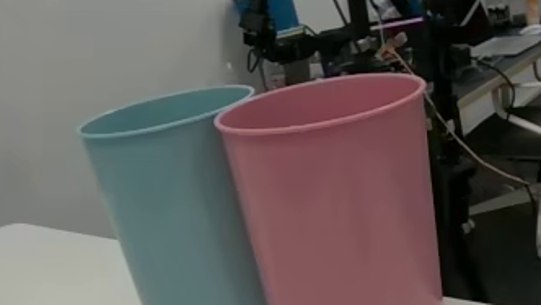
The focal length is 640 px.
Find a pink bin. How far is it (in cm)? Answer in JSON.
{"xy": [338, 204], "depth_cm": 44.6}
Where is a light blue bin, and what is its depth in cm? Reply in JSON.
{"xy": [167, 186], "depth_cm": 53.2}
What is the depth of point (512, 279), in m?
2.276
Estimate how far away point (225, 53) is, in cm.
217.3
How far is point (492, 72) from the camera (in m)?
2.090
